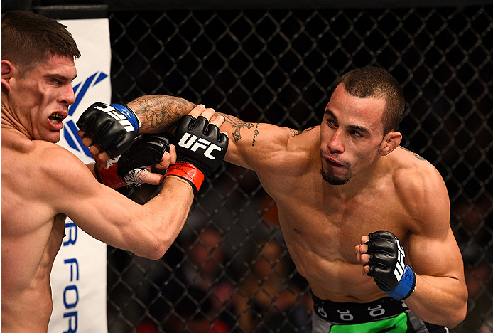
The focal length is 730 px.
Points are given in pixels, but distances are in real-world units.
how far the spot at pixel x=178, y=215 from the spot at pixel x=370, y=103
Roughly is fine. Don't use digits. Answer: Fifty-one centimetres
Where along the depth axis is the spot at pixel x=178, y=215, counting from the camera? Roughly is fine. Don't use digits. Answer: One hundred forty-seven centimetres
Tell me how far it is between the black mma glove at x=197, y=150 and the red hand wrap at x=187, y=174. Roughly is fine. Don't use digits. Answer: Six centimetres
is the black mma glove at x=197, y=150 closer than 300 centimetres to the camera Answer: Yes
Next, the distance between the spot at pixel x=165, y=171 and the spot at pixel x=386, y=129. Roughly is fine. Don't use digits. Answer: Fifty-one centimetres
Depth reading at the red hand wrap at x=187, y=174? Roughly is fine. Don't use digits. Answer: One hundred fifty-six centimetres
